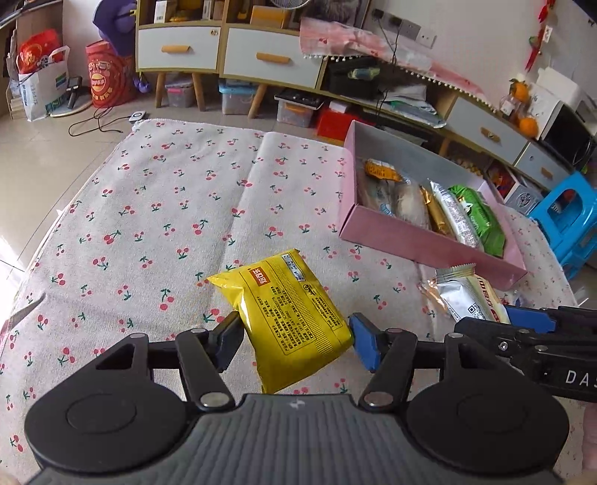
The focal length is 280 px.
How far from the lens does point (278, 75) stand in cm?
87.4

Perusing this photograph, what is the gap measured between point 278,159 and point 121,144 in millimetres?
216

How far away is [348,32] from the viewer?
2.499 feet

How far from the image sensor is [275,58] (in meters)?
0.815

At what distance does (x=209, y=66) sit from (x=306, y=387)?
1.101 meters

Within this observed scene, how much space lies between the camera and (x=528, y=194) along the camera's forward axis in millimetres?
1059

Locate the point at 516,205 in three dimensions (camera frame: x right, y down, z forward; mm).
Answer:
(1184, -260, 1133)

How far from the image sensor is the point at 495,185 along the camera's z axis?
122.4 cm

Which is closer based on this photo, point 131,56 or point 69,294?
point 69,294

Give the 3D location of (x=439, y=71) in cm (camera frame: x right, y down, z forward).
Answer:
(55.7, -70.9, 80.2)

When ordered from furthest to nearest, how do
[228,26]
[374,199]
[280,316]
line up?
1. [228,26]
2. [374,199]
3. [280,316]

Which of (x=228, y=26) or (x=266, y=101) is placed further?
(x=266, y=101)

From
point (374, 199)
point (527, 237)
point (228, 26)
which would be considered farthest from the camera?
point (228, 26)

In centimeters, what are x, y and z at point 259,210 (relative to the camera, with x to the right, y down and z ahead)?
(-3.6, -4.3, 27.1)

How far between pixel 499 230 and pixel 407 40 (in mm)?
1118

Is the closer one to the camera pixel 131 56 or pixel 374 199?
pixel 374 199

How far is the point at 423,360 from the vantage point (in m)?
0.088

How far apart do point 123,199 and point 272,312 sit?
0.709 ft

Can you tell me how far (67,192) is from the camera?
63.6cm

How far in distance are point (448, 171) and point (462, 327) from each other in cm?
32.7

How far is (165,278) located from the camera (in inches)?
8.09

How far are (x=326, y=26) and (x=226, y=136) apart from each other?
0.815m

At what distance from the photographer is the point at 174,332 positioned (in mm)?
181
